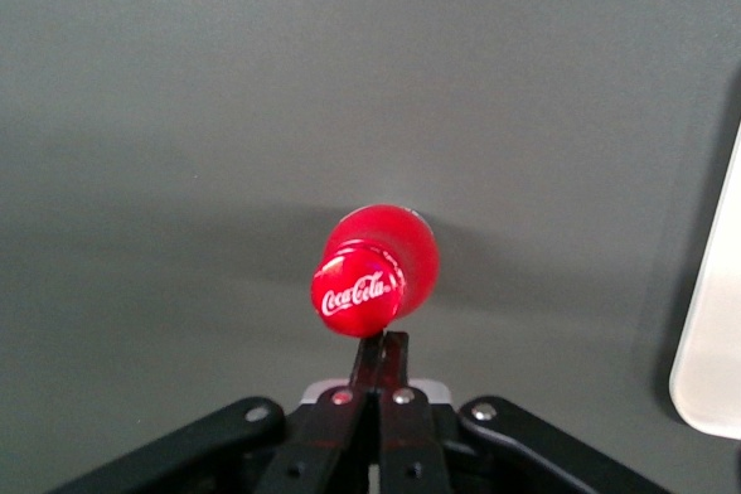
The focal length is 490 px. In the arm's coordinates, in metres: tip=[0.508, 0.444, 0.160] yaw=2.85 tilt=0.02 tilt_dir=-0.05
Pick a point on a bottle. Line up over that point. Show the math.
Bottle: at (376, 272)
Spot straight below the gripper: (401, 237)
Gap right in the image ≈ 0.001 m
Gap up in the image ≈ 0.029 m (as if seen from straight overhead; perspective puts the point's pixel below the landing spot)
Image right, in the arm's axes = (cos(yaw), sin(yaw)) = (cos(2.85), sin(2.85)) = (-0.958, 0.287)
Image up, in the arm's axes = (-sin(yaw), cos(yaw)) = (-0.287, -0.958)
Move = gap right × image right + gap up × image up = 0.001 × (-0.958, 0.287) + 0.029 × (-0.287, -0.958) = (-0.009, -0.027) m
Target = tip + move = (0.508, 0.444) + (-0.009, -0.027) = (0.499, 0.417) m
Length of the move = √((-0.009)² + (-0.027)²) = 0.028 m
Lined up before the move (within 0.02 m)? 0.028 ≥ 0.02, so no
